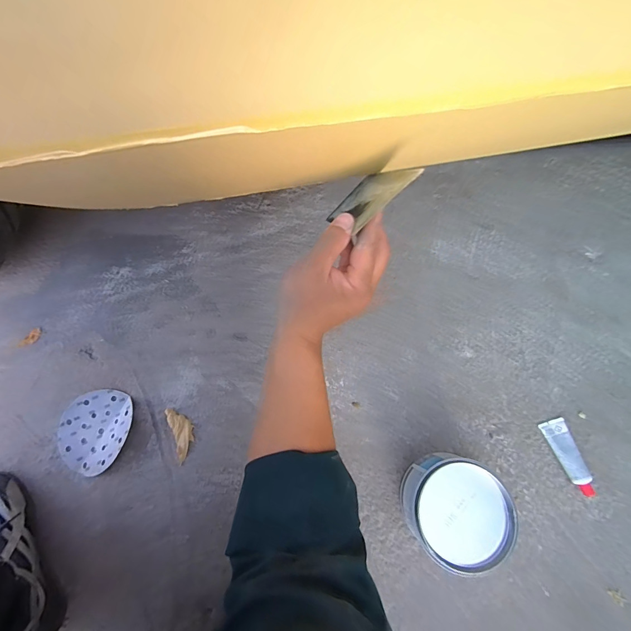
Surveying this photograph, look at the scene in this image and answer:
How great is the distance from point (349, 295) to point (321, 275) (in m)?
0.030

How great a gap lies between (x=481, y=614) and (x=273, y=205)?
82.6 cm

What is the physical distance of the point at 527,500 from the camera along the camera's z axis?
57.3 centimetres

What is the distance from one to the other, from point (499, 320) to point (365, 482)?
40.1 cm

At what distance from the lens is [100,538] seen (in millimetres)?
562

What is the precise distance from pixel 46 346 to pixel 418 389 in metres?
0.718

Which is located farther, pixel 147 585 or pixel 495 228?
pixel 495 228

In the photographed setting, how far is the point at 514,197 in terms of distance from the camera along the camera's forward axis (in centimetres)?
73.4

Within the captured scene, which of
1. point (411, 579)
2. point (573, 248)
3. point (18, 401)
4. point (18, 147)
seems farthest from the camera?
point (573, 248)

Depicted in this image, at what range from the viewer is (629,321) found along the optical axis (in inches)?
25.65

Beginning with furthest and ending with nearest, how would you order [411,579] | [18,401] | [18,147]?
[18,401] > [411,579] > [18,147]

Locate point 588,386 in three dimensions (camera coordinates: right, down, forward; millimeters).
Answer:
(509, 131, 619)

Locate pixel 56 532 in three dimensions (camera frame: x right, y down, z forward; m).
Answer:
(-0.434, 0.363, 0.557)

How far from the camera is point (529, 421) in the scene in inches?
23.83

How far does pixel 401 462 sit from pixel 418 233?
456mm

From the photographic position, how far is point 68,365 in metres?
0.631

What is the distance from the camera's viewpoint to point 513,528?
1.601 feet

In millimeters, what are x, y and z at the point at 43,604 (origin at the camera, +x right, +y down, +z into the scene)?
(-406, 431, 495)

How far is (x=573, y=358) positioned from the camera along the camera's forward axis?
635 millimetres

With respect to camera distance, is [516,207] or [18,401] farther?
[516,207]

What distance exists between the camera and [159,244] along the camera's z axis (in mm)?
695

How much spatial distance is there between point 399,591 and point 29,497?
2.094 feet
